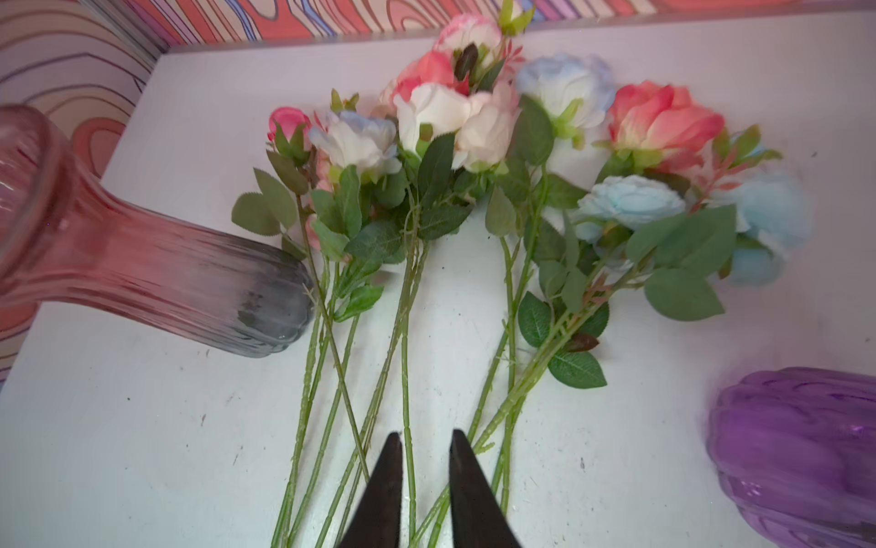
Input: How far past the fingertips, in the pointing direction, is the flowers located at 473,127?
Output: 19.5 cm
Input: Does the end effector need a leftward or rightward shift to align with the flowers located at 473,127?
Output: right
